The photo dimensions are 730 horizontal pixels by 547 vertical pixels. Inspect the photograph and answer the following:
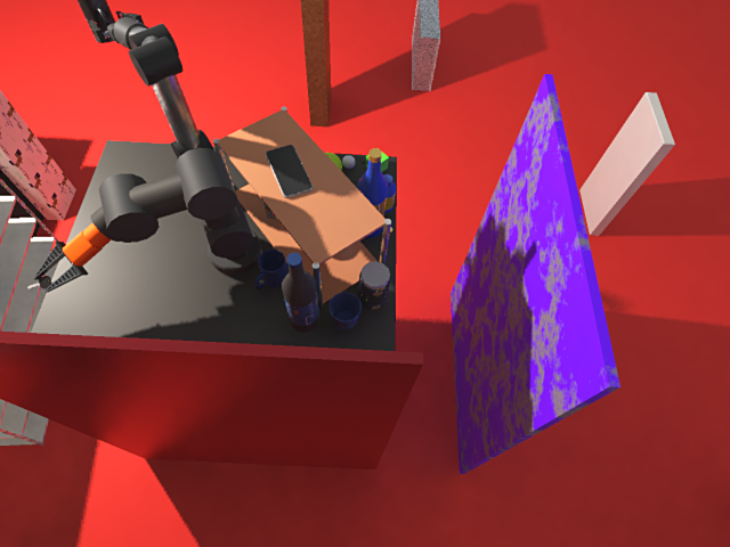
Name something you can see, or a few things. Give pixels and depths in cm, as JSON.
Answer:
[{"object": "jar", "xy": [373, 285], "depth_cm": 115.5}, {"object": "mug", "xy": [272, 263], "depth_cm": 130.2}, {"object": "bottle", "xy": [300, 295], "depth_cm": 106.0}]

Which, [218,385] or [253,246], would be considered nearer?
[218,385]

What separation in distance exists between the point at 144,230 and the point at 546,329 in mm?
959

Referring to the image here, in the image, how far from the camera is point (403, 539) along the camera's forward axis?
1.843 meters

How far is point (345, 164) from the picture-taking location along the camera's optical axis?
57.80 inches

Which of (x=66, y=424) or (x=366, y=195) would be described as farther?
(x=66, y=424)

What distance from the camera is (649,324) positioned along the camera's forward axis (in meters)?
2.320

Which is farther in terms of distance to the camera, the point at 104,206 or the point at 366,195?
the point at 366,195

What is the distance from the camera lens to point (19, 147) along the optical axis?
6.984ft

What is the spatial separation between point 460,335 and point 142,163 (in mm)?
1384

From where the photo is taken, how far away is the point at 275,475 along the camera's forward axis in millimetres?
1934

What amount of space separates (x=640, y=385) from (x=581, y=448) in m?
0.424

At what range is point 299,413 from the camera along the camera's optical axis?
1.132 metres

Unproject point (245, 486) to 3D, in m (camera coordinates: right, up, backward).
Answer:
(-0.469, -0.836, -1.912)

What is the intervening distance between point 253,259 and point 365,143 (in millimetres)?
1707

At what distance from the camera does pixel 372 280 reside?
116.0 centimetres

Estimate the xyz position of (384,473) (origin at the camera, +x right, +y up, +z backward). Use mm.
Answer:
(80, -804, -1954)

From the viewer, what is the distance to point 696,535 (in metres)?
1.890
